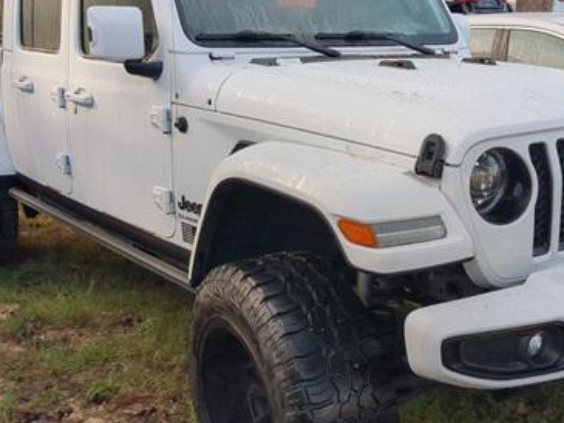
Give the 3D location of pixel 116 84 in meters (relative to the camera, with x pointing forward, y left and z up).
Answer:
(3.69, 0.72, 0.56)

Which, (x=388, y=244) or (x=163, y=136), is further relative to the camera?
(x=163, y=136)

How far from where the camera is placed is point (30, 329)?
440 centimetres

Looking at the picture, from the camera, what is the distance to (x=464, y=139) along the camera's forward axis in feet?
7.56

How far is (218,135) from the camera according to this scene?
3152 mm

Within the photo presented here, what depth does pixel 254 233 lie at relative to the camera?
3110mm

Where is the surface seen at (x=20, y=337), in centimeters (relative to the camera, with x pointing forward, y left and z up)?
(433, 134, -65)

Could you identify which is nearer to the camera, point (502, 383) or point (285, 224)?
point (502, 383)

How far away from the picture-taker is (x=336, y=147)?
8.70 feet

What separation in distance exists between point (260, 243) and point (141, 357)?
1.20m

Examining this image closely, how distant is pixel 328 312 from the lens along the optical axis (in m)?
2.40

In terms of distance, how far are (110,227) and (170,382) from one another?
823 mm

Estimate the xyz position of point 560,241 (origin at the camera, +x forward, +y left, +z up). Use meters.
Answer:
(2.51, -0.88, -0.10)

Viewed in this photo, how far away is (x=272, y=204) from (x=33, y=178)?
2202 mm

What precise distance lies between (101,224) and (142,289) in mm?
806

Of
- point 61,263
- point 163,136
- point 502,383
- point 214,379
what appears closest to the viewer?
point 502,383

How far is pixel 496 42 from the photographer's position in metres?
6.09

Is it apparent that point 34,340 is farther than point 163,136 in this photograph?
Yes

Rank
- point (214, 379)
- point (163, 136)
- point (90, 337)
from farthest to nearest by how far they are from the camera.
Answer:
point (90, 337)
point (163, 136)
point (214, 379)

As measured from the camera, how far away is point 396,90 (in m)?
2.76

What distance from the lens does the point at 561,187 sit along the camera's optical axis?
2.45 m

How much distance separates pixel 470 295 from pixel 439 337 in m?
0.37

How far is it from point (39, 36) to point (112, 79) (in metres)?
0.96
